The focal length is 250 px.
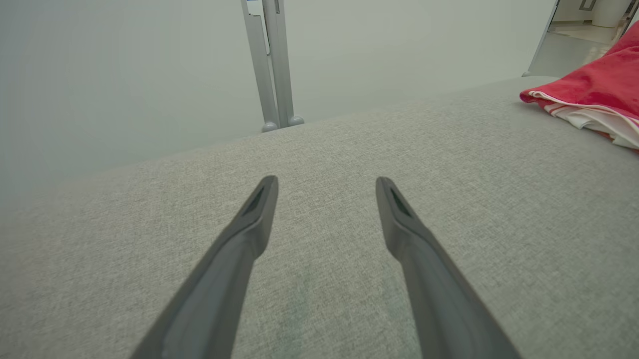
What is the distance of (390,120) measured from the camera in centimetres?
30.2

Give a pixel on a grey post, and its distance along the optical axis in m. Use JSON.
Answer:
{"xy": [275, 65], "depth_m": 0.529}

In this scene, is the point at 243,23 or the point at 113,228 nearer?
the point at 113,228

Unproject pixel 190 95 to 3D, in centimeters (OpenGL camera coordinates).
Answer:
(-25.9, 15.4, -49.0)

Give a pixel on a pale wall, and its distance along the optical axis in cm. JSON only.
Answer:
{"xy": [125, 75], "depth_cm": 42.7}

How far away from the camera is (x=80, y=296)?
13.1 cm

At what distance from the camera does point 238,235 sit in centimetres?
7.5

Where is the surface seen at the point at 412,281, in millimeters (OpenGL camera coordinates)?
(27, -32, -70)

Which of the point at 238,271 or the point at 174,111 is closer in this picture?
the point at 238,271

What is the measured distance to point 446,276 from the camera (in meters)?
0.063

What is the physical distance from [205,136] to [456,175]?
51.2cm

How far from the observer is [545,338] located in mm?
108

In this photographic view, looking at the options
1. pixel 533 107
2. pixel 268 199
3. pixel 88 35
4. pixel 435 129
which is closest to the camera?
pixel 268 199

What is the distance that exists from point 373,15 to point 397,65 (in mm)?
153

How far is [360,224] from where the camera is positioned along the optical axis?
0.541 feet

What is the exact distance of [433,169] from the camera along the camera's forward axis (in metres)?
0.209

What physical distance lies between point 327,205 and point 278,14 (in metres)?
0.459

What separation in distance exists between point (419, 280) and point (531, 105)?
0.387 m

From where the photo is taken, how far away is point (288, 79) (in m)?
0.557
